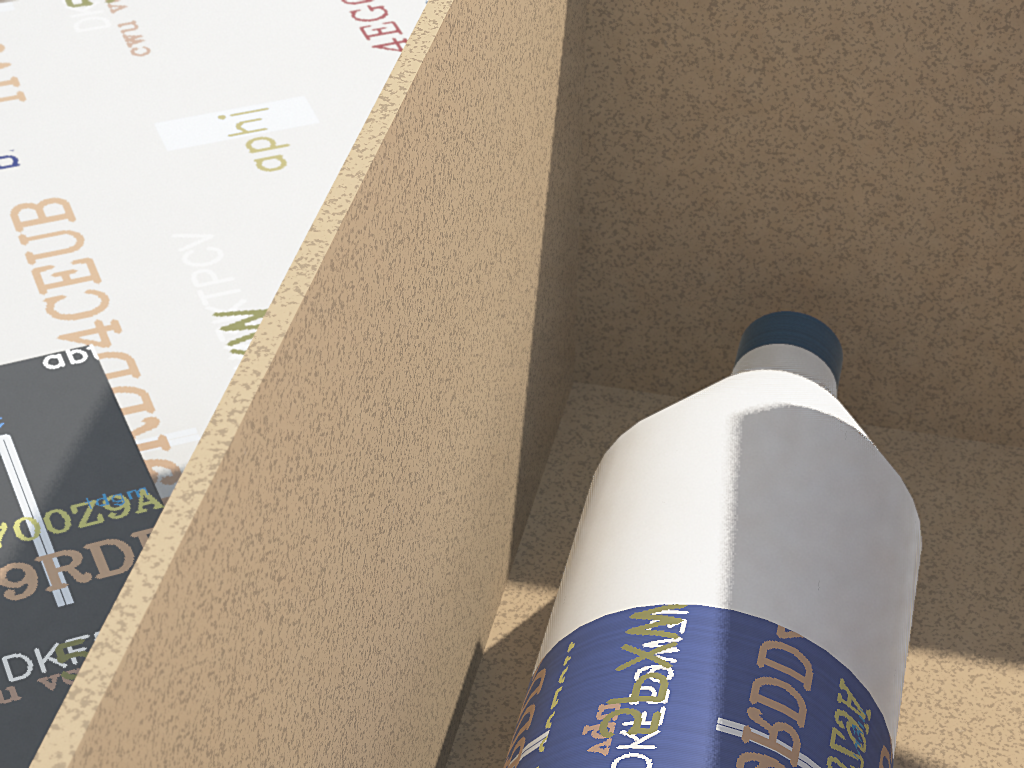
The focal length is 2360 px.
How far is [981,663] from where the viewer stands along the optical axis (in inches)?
25.29

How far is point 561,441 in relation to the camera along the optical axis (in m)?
0.715

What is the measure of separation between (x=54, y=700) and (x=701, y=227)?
0.778 ft

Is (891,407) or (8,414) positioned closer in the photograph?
(8,414)

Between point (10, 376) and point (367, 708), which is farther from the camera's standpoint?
point (10, 376)

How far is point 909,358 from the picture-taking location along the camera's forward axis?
0.704m

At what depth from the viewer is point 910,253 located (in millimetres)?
682

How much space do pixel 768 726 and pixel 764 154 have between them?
21.7 centimetres

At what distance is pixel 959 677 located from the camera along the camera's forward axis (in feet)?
2.093

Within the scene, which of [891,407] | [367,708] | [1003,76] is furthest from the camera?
[891,407]

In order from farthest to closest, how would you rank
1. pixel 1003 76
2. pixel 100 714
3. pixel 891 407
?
1. pixel 891 407
2. pixel 1003 76
3. pixel 100 714

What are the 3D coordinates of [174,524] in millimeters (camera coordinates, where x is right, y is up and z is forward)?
(-51, -21, 357)

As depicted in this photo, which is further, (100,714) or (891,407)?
(891,407)

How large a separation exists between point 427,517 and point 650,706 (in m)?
0.070

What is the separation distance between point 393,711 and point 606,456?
0.354ft

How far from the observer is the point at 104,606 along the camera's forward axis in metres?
0.607

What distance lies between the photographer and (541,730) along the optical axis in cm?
52.2

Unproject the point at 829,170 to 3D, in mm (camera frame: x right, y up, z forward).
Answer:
(90, 61, 671)

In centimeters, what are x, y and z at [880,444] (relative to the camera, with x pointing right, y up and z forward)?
(11.2, -1.8, 71.6)

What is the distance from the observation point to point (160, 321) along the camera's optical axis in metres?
0.766

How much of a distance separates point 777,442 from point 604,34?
14.5 centimetres

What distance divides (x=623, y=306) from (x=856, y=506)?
6.34 inches

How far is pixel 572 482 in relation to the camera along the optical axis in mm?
700
